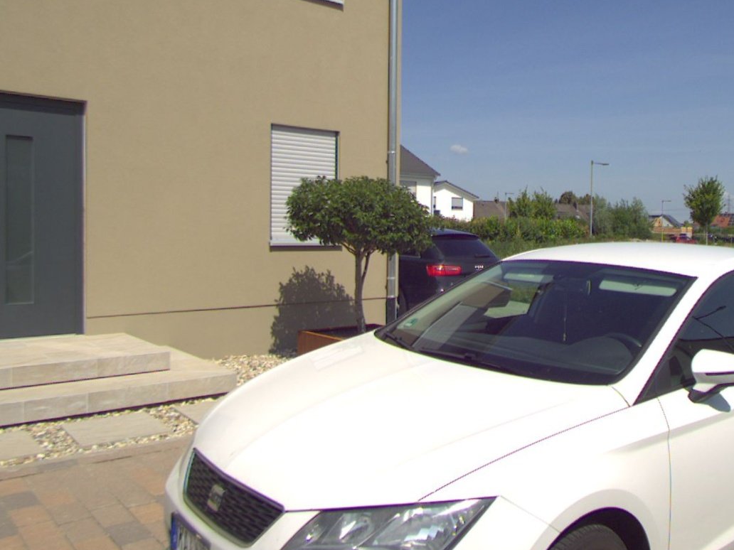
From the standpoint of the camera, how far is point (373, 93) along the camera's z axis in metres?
8.98

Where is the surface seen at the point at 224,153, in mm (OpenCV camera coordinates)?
(-1527, -1289, 7892)

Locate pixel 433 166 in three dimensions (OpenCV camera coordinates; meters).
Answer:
(5.19, -8.05, 53.82)

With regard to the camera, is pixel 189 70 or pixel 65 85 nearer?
pixel 65 85

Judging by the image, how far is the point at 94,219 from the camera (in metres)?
7.19

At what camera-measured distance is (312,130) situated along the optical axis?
8.57m

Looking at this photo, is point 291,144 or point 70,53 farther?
point 291,144

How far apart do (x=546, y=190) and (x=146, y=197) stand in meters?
73.5

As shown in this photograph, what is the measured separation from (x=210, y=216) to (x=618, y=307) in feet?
17.1

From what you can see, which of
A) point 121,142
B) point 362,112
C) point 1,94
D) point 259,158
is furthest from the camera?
point 362,112

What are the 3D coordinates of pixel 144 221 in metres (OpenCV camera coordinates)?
(-2.22, -0.53, 7.46)

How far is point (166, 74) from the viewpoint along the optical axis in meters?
7.50

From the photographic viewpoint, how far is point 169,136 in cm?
756

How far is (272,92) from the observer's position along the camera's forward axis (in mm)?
8195

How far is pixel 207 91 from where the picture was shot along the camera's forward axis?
305 inches

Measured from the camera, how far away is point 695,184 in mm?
46078

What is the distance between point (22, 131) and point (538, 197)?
2902 inches

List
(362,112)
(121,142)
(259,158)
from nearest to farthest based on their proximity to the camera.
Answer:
(121,142) < (259,158) < (362,112)

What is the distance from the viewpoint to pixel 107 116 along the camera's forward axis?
7180mm

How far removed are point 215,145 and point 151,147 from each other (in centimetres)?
70

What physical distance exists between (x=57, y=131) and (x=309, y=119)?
271 cm

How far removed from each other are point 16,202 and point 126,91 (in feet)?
4.72

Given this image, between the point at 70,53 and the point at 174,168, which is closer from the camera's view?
the point at 70,53
